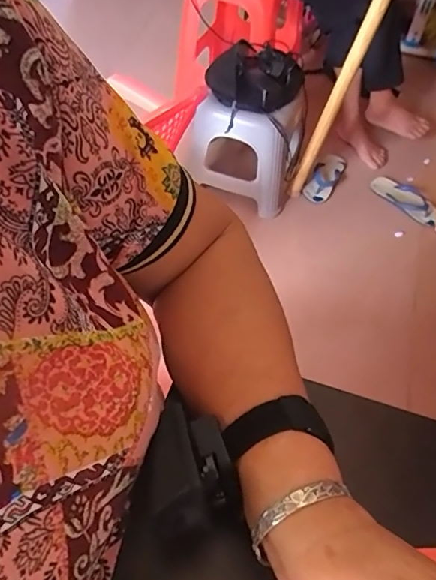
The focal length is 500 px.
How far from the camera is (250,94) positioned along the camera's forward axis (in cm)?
130.2

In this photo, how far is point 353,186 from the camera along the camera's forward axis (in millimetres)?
1650

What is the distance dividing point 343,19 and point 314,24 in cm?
65.2

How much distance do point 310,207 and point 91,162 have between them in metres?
1.38

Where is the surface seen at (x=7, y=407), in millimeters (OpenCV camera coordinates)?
(-86, 48, 204)

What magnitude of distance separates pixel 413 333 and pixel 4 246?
49.63 inches

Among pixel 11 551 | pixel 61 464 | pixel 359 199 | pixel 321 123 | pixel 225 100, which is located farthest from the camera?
pixel 359 199

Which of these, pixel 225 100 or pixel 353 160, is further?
pixel 353 160

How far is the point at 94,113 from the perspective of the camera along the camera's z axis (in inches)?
9.91

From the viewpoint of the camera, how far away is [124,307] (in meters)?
0.28

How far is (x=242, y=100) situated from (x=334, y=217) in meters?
0.48

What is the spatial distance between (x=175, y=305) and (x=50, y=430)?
12.8cm

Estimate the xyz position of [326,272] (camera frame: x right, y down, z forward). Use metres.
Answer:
(0.327, -0.052, 1.482)

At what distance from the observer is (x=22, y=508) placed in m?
0.20

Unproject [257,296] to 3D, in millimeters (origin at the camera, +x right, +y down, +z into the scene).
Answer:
(26, 4, 327)

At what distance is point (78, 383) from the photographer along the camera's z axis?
0.755 ft

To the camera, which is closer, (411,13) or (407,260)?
(407,260)

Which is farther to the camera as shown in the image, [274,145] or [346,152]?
[346,152]

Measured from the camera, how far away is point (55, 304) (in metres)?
0.22

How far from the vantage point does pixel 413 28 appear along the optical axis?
2090 millimetres

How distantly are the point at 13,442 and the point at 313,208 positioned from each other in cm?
145.2

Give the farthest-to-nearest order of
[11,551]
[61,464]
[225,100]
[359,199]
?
[359,199]
[225,100]
[61,464]
[11,551]

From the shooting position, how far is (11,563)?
0.637 feet
